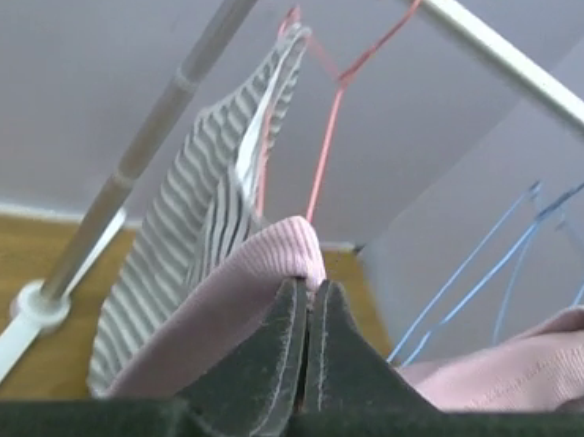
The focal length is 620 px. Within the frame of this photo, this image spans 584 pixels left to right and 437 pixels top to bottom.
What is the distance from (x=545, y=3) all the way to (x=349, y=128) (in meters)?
0.307

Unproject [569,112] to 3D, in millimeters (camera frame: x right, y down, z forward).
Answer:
(212, -81, 455)

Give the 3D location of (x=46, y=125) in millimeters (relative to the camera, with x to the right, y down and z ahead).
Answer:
(-277, -106, 723)

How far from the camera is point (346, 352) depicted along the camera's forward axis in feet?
0.319

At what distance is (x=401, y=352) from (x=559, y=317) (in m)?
0.787

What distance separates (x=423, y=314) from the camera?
1013 mm

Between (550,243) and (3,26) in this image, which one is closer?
(3,26)

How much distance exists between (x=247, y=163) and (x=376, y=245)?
24.59 inches

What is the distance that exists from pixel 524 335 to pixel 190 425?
27.8 cm

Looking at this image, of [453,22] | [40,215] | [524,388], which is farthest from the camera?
[40,215]

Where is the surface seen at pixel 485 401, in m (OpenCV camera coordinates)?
(0.088, 0.083, 0.274)

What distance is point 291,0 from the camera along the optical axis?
67.3cm

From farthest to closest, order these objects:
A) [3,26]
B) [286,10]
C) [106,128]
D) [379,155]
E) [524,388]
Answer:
[379,155], [106,128], [286,10], [3,26], [524,388]

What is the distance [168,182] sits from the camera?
702 millimetres

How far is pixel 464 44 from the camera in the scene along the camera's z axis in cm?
44.9

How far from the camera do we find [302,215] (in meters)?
1.022

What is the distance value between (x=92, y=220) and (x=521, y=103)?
2.151ft

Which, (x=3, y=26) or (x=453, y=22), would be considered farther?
(x=3, y=26)

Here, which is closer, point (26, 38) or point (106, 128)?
point (26, 38)

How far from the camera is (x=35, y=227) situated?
80.8 centimetres

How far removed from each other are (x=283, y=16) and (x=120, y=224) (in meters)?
0.368

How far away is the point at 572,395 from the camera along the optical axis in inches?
10.34

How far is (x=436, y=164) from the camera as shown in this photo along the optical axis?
3.319 feet
